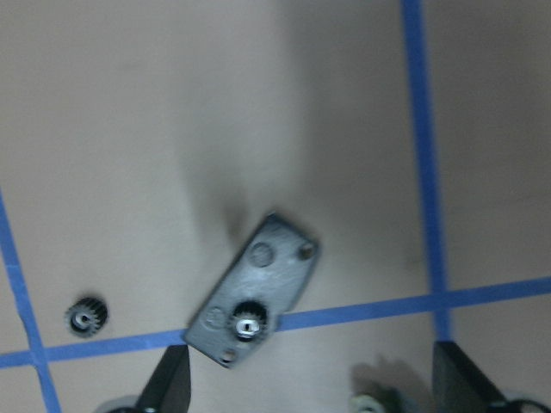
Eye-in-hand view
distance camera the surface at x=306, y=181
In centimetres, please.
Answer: I'd estimate 24.0cm.
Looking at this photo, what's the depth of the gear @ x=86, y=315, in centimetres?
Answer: The depth is 25.5cm.
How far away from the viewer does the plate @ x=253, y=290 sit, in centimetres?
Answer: 24.2cm from the camera.
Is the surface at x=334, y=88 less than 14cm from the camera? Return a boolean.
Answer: False
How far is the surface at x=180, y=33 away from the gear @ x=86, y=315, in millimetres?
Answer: approx 183mm
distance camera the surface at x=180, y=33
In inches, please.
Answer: 9.1in or so.
